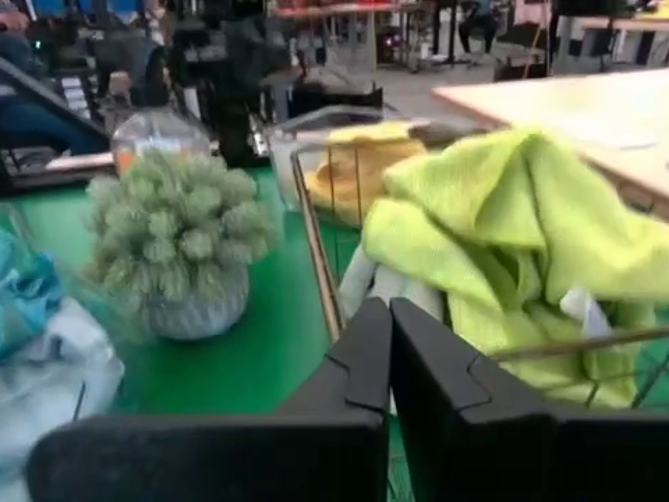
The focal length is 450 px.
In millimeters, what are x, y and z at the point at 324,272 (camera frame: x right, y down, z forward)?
(-5, 11, 221)

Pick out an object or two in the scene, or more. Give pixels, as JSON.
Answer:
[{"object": "wire basket", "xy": [319, 251]}]

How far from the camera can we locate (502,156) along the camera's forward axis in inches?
10.14

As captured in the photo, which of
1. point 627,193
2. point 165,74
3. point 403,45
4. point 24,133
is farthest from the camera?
point 403,45

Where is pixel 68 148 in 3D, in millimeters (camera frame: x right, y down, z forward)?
(-1286, -496, 2202)

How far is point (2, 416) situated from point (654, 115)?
41.54 inches

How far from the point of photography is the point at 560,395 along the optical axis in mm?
245

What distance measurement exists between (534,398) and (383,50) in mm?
6224

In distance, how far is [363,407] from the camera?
0.059 metres

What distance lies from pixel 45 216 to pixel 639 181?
0.782 meters

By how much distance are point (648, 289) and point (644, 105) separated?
3.000 feet

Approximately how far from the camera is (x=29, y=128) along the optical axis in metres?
2.081

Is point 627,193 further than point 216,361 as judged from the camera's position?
Yes

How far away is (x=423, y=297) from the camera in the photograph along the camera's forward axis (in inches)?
10.85

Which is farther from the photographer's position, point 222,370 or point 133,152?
point 133,152

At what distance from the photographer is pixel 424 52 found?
224.08 inches

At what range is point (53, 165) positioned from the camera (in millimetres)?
761

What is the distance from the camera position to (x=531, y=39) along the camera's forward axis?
4.846m
